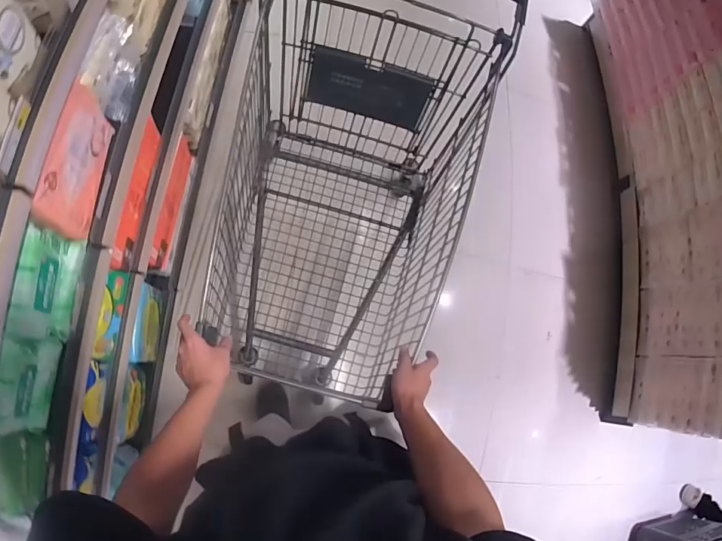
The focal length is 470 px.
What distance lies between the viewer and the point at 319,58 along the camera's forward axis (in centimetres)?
89.4

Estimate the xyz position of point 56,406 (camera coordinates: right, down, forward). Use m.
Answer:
(-0.542, 0.248, 0.686)

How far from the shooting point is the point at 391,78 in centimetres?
92.8

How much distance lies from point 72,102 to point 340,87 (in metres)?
0.56

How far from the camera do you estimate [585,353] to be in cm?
160.0

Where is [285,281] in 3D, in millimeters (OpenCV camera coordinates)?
(-170, 25, 1036)

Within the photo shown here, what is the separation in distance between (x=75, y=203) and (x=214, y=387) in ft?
1.38

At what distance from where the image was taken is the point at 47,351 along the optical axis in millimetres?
661

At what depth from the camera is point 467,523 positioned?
1.375 ft

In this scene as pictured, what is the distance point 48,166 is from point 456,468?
716 millimetres

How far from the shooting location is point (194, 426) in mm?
538

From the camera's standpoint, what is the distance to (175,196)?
1.22 metres

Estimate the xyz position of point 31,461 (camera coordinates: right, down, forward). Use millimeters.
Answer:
(-559, 338, 611)

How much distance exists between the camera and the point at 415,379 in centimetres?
70.3

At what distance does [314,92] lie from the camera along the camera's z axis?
3.235 ft

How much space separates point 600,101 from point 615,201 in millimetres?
458
